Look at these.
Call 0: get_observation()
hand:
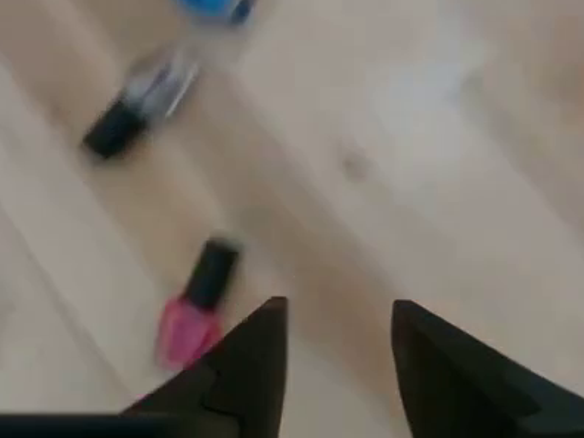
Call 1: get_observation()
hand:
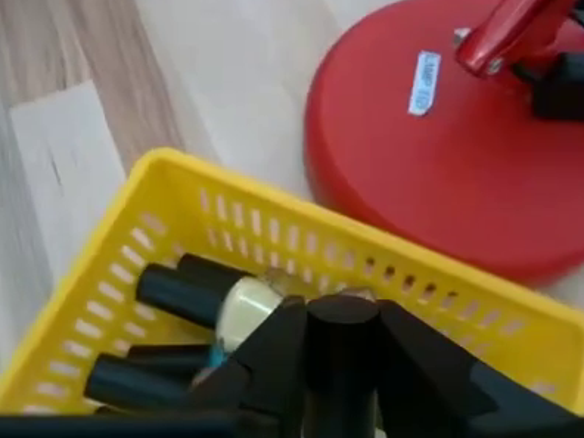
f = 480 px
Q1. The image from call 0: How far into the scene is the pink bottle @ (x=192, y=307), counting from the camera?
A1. 20.6 cm

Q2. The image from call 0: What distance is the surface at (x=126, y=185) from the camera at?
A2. 22.2 cm

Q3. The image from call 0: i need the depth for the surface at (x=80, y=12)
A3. 23.1 cm

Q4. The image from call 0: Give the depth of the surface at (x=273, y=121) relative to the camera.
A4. 21.3 cm

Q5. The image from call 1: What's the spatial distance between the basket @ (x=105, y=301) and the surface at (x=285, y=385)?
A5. 11.6 cm

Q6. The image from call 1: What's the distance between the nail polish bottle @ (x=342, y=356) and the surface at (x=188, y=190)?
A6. 10.5 cm

